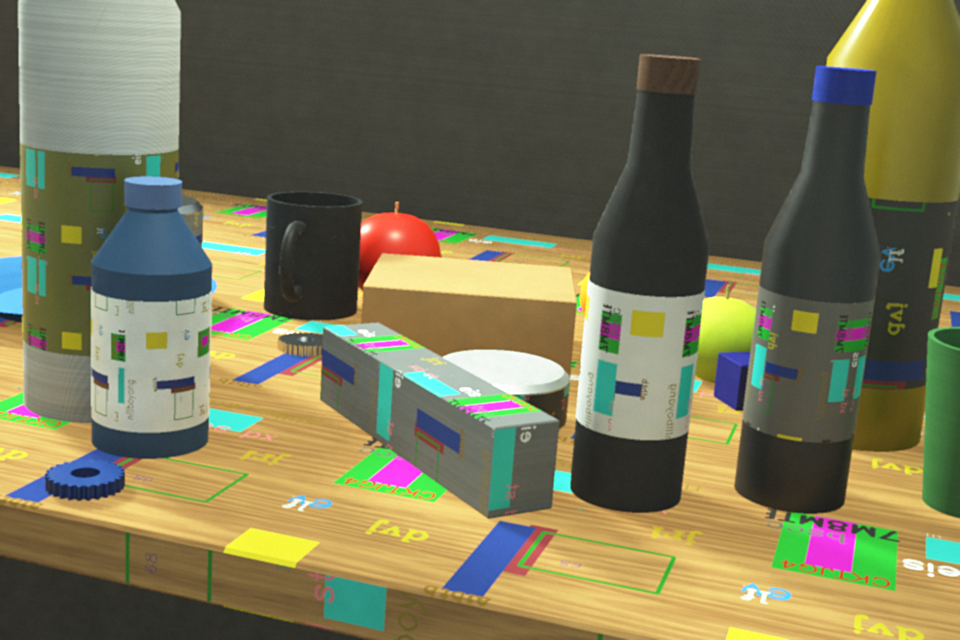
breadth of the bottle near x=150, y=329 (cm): 6.2
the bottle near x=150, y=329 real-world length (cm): 15.0
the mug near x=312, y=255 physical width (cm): 7.3
